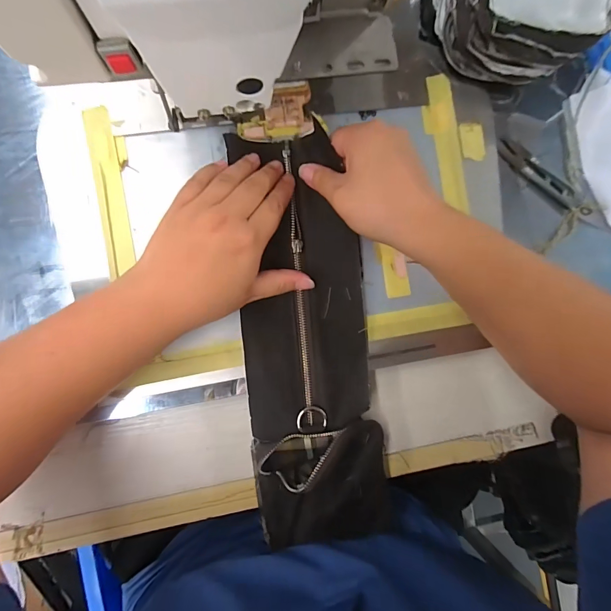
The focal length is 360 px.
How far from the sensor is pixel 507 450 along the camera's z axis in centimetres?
38.1

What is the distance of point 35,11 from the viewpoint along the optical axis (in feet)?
0.539

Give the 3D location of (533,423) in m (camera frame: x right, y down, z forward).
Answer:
(0.245, 0.127, 0.387)

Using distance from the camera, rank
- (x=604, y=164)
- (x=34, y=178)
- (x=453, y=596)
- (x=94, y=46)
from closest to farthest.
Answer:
1. (x=94, y=46)
2. (x=453, y=596)
3. (x=34, y=178)
4. (x=604, y=164)

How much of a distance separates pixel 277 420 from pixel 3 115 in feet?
1.224

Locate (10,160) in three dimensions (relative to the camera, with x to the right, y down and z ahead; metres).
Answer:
(-0.268, -0.132, 0.327)

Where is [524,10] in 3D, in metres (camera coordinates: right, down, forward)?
(0.200, -0.269, 0.327)

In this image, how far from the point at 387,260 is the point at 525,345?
140 mm

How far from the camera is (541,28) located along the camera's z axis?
332 millimetres

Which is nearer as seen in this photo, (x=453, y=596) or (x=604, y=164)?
(x=453, y=596)

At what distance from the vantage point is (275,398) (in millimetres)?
336

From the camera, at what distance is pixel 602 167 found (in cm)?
37.6

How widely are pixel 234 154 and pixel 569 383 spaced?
0.339 m

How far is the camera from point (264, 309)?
33.9 centimetres

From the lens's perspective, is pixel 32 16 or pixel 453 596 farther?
pixel 453 596

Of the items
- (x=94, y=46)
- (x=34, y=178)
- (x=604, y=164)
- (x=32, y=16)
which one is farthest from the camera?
(x=604, y=164)

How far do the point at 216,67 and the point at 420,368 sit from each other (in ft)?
1.038

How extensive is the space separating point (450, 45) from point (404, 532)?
496 millimetres

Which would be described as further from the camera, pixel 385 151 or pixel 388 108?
pixel 388 108

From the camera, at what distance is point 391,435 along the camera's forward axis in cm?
36.8

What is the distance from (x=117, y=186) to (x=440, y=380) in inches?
14.69

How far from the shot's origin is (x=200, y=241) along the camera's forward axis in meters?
0.269

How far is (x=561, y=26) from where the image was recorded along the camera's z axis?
329mm
